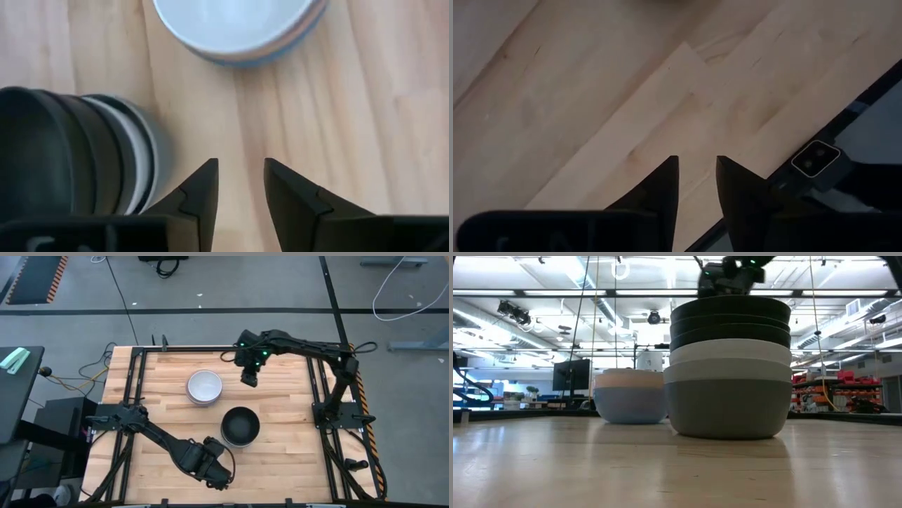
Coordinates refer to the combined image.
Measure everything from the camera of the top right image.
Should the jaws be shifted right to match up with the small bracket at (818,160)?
yep

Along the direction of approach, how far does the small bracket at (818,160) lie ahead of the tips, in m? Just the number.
0.128

